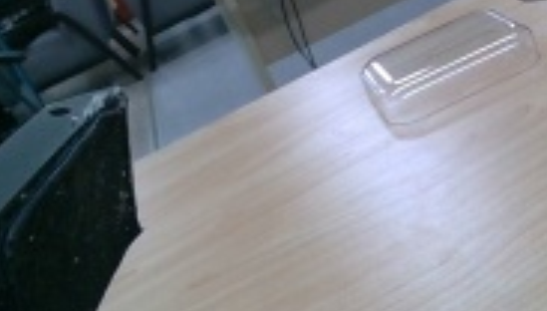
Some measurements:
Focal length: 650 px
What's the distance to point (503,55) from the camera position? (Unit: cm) It's about 50.2 cm away.
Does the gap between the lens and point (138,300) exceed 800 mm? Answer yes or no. No.
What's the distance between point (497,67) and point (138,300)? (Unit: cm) I get 31.6 cm.
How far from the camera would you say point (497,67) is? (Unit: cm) Depth: 49.3 cm.
